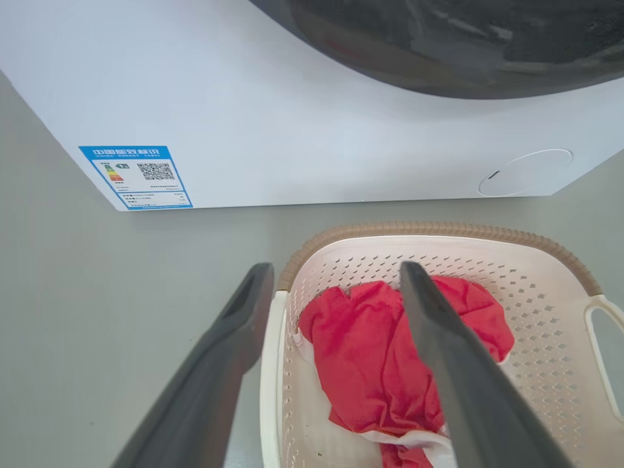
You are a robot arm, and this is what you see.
Operator: Find which of the spot at [602, 233] and the spot at [25, 288] lies farther from the camera. Tell me briefly.
Robot: The spot at [602, 233] is deeper.
Operator: The spot at [602, 233] from the spot at [437, 190], distance? Tell me briefly.
Robot: Around 35.3 centimeters.
Operator: Depth to the spot at [370, 387], please. Tell me briefly.
Robot: About 31.9 centimeters.
Operator: In the actual world, the spot at [475, 321] is how far from the spot at [370, 387]? Tell me briefly.
Robot: I'd say 12.7 centimeters.
Operator: What's the depth to the spot at [475, 321]? Tell me briefly.
Robot: Close to 30.2 centimeters.
Operator: Camera distance of the spot at [49, 260]? Tell me briefly.
Robot: The spot at [49, 260] sits about 36.4 centimeters away.
Operator: What's the camera depth reading for the spot at [152, 299]? Tell me briefly.
Robot: It's 36.3 centimeters away.
